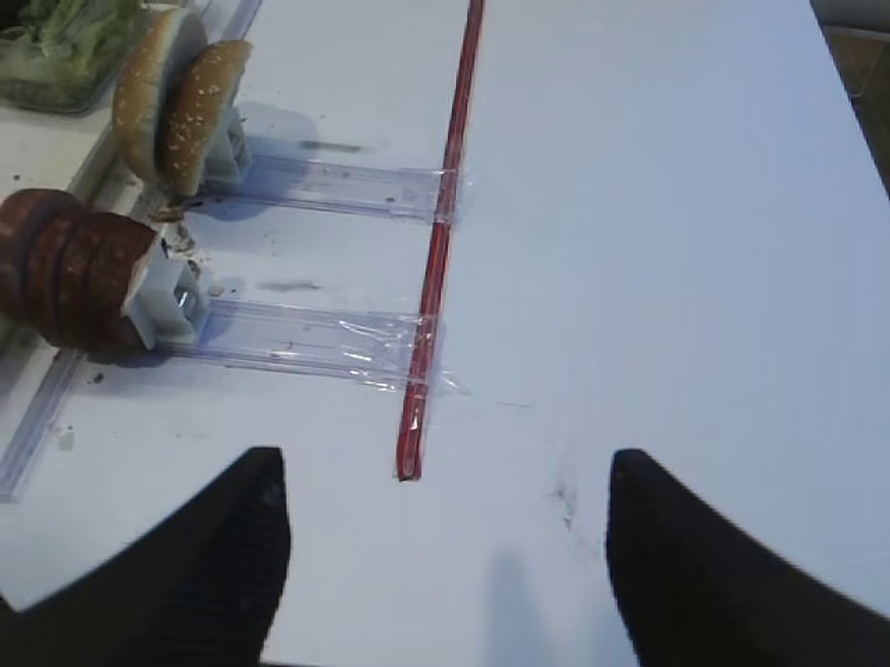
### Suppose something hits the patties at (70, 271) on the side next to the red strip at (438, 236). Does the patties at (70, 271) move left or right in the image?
Left.

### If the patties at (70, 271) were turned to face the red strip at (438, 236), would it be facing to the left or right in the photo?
Right.

